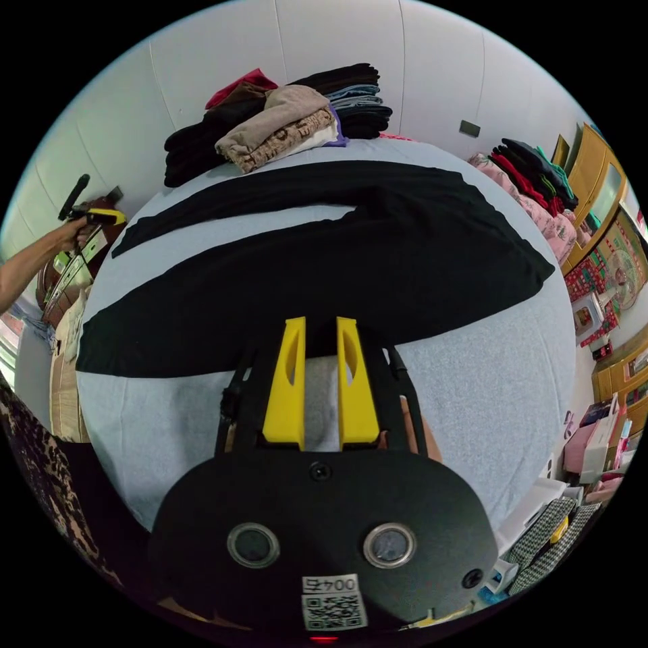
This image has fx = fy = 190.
### What's the depth of the surface at (432, 313) in this frame? Roughly is fine.
19 cm

### What's the depth of the surface at (435, 210) in this frame? Roughly is fine.
23 cm

### What's the depth of the surface at (447, 198) in this frame? Roughly is fine.
28 cm

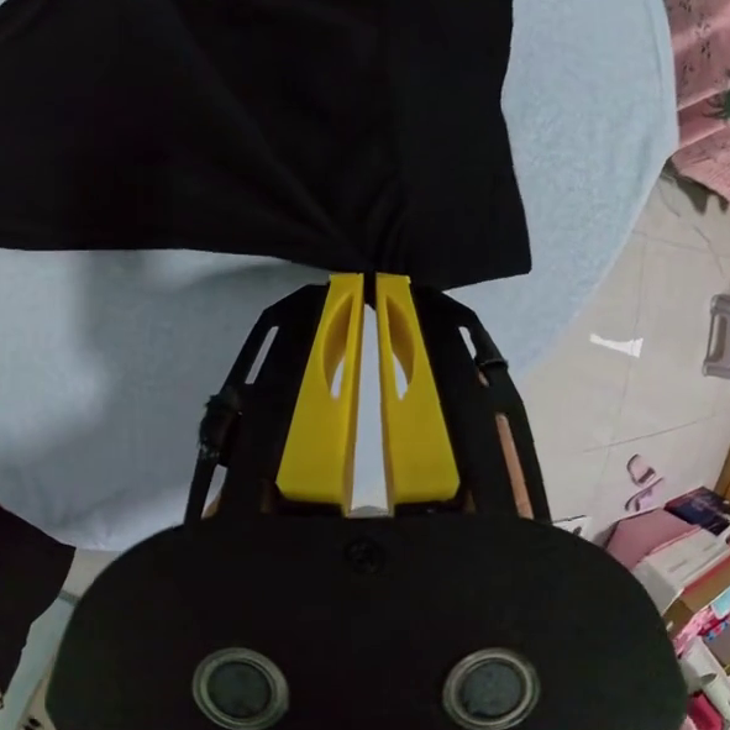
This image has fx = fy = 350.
### What's the depth of the surface at (344, 577) in this frame? Roughly is fine.
5 cm

### What's the depth of the surface at (524, 213) in this frame? Roughly is fine.
21 cm

### What's the depth of the surface at (631, 156) in this frame? Roughly is fine.
20 cm

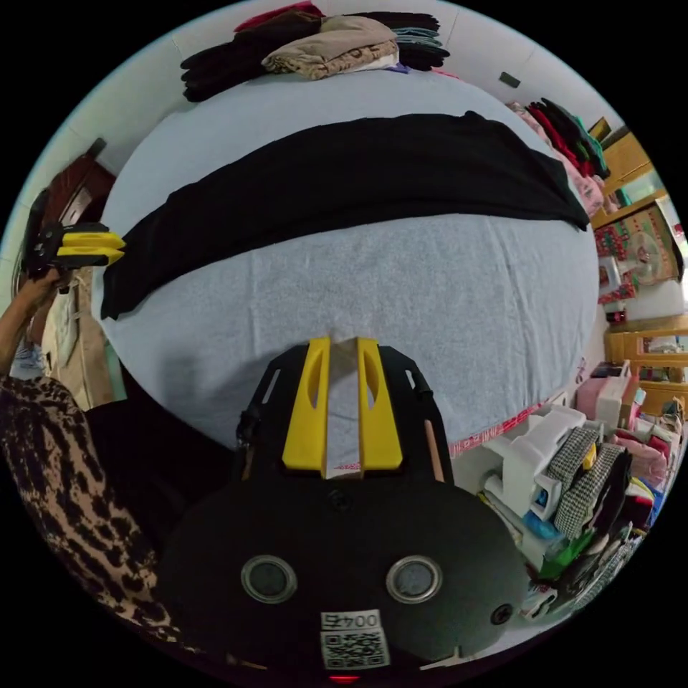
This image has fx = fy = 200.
### What's the depth of the surface at (175, 380) in this frame? Roughly is fine.
21 cm

### What's the depth of the surface at (513, 321) in this frame? Roughly is fine.
21 cm

### What's the depth of the surface at (315, 285) in this frame? Roughly is fine.
21 cm

